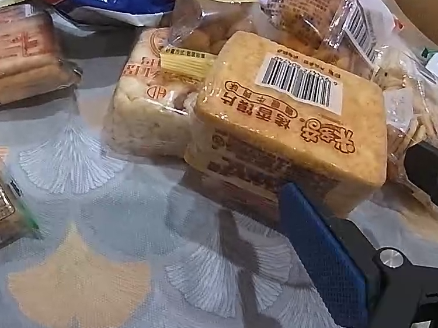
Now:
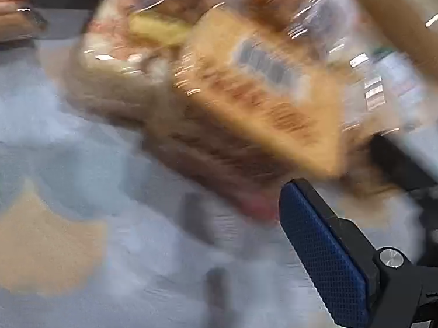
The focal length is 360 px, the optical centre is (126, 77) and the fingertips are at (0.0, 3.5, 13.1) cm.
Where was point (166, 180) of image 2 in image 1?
[211, 214]
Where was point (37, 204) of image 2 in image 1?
[81, 246]
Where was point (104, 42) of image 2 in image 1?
[138, 83]
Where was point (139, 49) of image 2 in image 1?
[172, 86]
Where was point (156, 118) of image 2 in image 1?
[192, 151]
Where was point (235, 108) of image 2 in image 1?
[265, 128]
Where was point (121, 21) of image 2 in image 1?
[154, 61]
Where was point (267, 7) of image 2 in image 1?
[299, 25]
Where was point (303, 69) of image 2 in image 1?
[333, 80]
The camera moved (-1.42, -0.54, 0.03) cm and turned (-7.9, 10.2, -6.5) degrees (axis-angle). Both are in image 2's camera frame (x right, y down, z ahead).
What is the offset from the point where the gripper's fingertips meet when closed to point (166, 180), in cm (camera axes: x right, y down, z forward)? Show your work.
Match in image 1: (211, 214)
Lens distortion: too large to triangulate
Depth by eye ≈ 16.4 cm
Right of the camera = (x - centre x) * depth / focal length = (166 - 126) * 16.4 / 360 = 1.8 cm
Down from the camera = (y - centre y) * depth / focal length = (180 - 77) * 16.4 / 360 = 4.7 cm
Offset = (right, down, depth) - fingertips = (1.8, 4.7, 16.4) - (0.0, 3.5, 13.1) = (1.8, 1.2, 3.3) cm
If I closed now, would that point be between the fingertips? no
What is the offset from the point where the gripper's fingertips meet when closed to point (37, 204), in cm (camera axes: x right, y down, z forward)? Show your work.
Match in image 1: (81, 246)
Lens distortion: significant, but it mostly cancels in the depth
Without the rotation = (81, 246) rotated by (7.9, -10.2, 6.5) degrees = (2, 185)
Shift in x = 2 - 37 = -35 px
Pixels from centre = 2 - 126 = -124 px
Depth = (focal length * move right - pixels from centre * move ahead) / shift = (360 * (-1.42) - (-124) * 0.03) / (-35) = (-511.2 - (-3.72)) / (-35) = -507.48 / (-35) = 14.5 cm
Right of the camera ≈ -3.8 cm
Down from the camera ≈ 5.5 cm
Offset = (right, down, depth) - fingertips = (-3.8, 5.5, 14.5) - (0.0, 3.5, 13.1) = (-3.8, 2.0, 1.4) cm
If I closed now, would that point be between the fingertips? no
